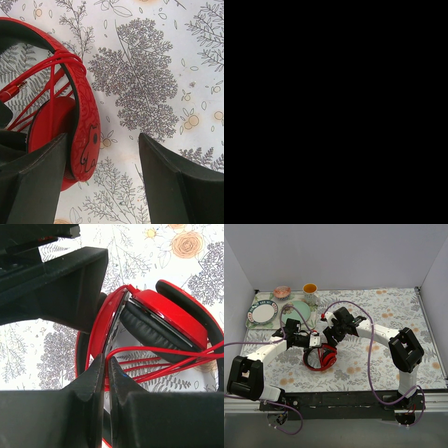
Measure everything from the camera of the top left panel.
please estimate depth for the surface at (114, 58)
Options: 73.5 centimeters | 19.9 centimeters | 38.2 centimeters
19.9 centimeters
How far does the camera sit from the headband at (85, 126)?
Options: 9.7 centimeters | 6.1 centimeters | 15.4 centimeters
15.4 centimeters
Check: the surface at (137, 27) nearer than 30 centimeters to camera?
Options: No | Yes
Yes
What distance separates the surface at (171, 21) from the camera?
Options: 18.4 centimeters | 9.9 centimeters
18.4 centimeters
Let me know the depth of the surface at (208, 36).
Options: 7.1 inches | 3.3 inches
7.1 inches
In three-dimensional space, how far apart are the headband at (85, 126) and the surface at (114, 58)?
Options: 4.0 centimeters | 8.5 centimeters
8.5 centimeters
